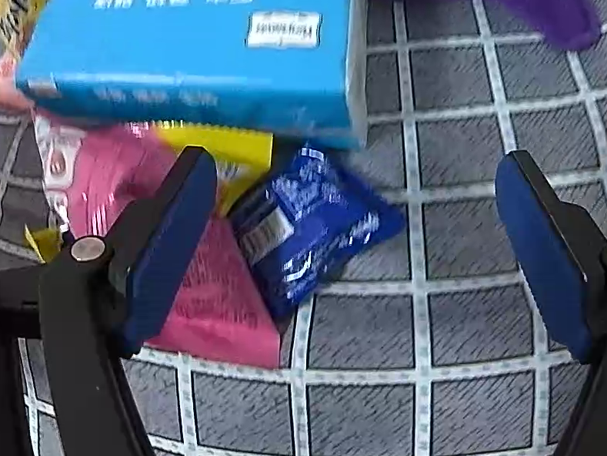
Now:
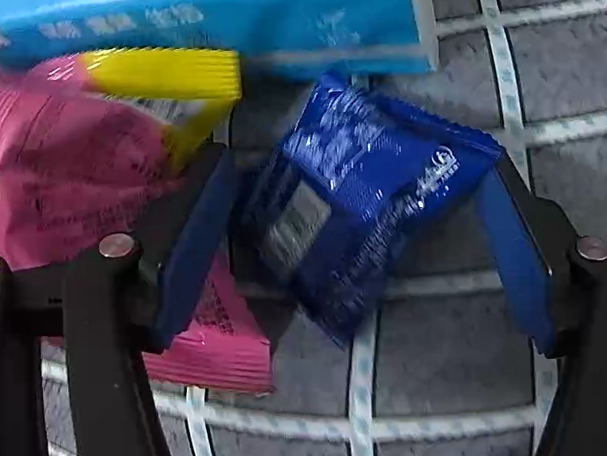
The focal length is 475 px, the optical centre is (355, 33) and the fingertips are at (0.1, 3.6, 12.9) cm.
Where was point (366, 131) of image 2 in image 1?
[328, 188]
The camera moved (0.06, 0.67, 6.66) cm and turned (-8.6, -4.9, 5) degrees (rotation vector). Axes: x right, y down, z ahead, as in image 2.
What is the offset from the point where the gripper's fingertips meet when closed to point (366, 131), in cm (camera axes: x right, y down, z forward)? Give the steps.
Same point in image 1: (328, 188)
Lens distortion: too large to triangulate
Depth by eye: about 11.1 cm
Right of the camera = (x - centre x) * depth / focal length = (366 - 355) * 11.1 / 475 = 0.3 cm
Down from the camera = (y - centre y) * depth / focal length = (131 - 33) * 11.1 / 475 = 2.3 cm
Offset = (right, down, depth) - fingertips = (0.3, 2.3, 11.1) - (0.1, 3.6, 12.9) = (0.2, -1.3, -1.8) cm
Would closing now pinch that exact spot? maybe
